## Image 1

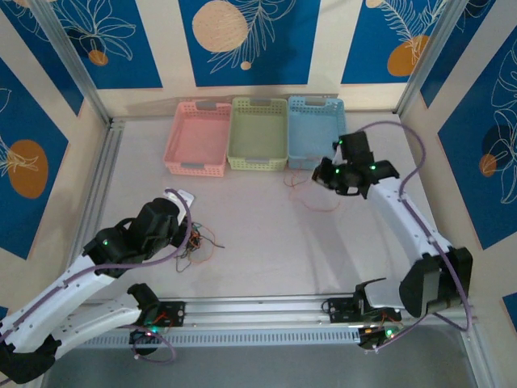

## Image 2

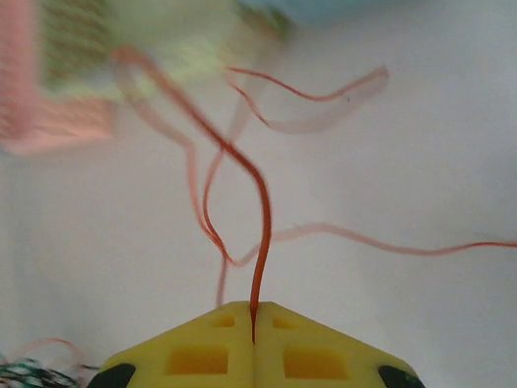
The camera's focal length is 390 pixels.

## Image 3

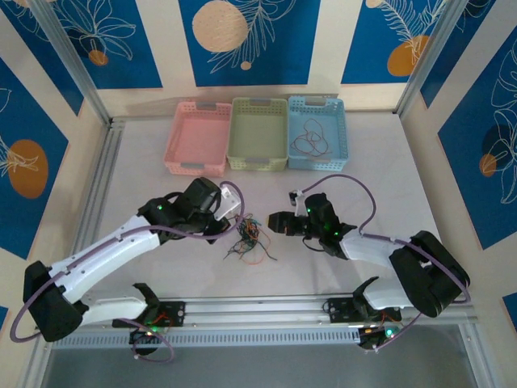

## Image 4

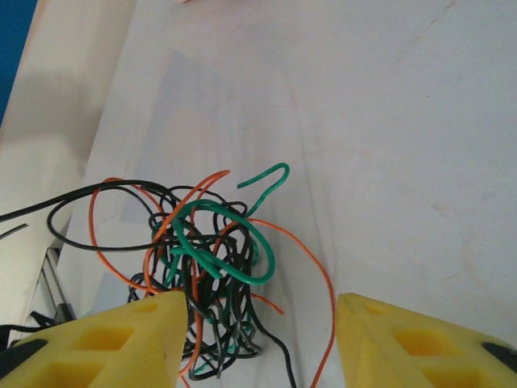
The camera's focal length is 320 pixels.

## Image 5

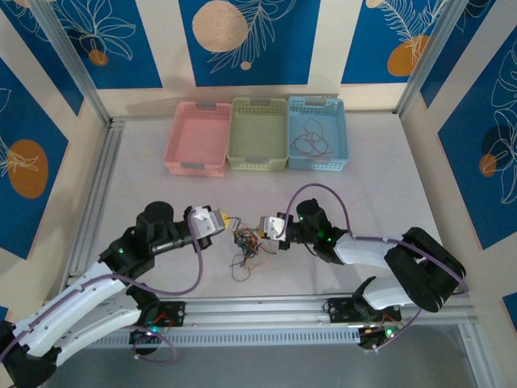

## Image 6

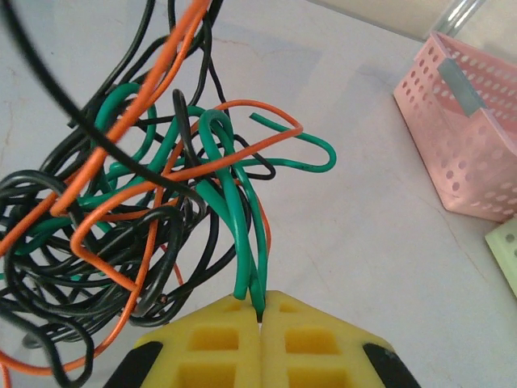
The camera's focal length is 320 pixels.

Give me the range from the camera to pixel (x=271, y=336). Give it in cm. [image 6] 6.6
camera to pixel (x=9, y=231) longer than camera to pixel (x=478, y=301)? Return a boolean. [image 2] true
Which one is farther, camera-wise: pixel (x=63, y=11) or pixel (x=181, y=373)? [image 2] pixel (x=63, y=11)
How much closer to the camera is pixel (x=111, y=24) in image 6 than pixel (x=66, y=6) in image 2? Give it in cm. 5.4
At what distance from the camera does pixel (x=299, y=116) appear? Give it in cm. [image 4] 20.2
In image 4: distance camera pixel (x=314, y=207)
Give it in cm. 17.9
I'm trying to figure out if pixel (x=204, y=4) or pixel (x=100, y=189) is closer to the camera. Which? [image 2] pixel (x=204, y=4)
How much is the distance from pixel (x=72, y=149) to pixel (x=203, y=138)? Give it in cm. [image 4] 47.8
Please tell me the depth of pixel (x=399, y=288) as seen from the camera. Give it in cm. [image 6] 23.4
